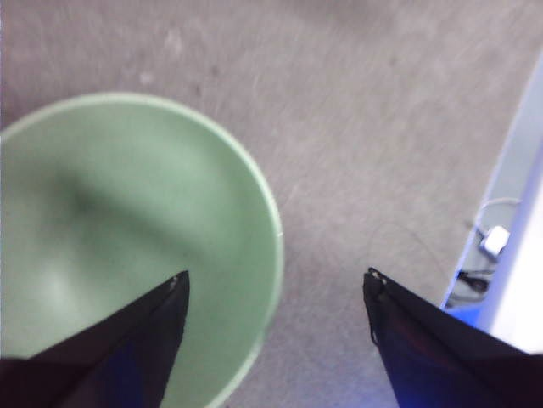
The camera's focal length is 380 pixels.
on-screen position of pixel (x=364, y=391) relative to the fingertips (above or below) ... below
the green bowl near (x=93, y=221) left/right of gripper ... left
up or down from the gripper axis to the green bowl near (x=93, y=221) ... down
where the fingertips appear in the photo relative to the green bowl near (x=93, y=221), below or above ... below
